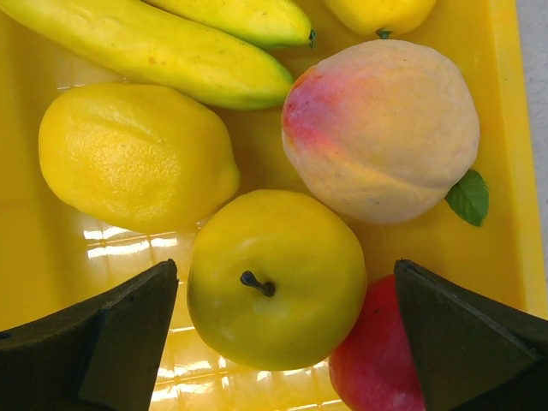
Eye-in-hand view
[request] Is the statement 'the yellow fruit @ [135, 153] is to the right of the gripper, as the camera sees it' true or false?
A) true
B) false
[reply] B
[request] After trading the spots of the red apple and the yellow fruit @ [135, 153], which way would the yellow fruit @ [135, 153] have moved in the picture, left or right?
A) right
B) left
[reply] A
[request] A puck slides from the yellow tray @ [20, 256] horizontally toward the right border of the image. Will it go over the image's central vertical line?
A) yes
B) no
[reply] A
